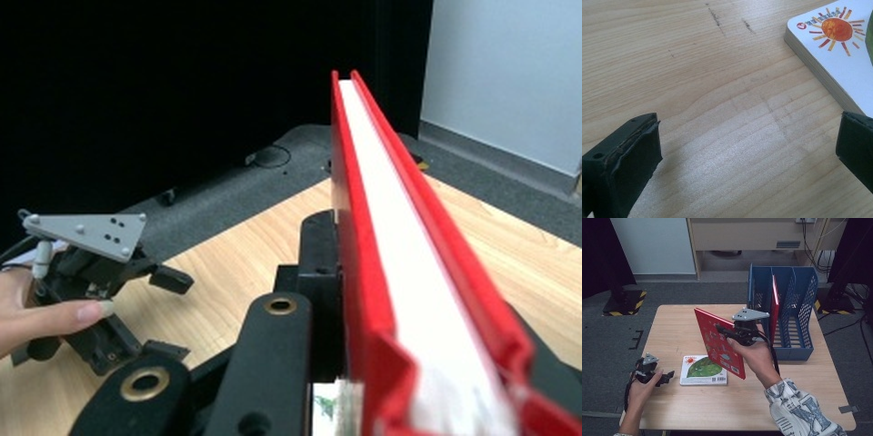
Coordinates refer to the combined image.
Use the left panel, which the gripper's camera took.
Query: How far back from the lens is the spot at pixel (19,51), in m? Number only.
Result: 1.05
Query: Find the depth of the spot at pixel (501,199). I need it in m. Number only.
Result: 1.42
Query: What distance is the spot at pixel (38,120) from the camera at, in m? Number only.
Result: 1.16
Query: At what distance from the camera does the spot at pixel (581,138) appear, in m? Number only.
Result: 1.28
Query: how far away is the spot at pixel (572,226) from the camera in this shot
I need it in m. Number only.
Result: 1.25
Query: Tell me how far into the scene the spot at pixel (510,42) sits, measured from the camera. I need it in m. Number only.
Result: 1.32
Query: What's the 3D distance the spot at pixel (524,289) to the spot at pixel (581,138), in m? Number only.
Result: 1.23
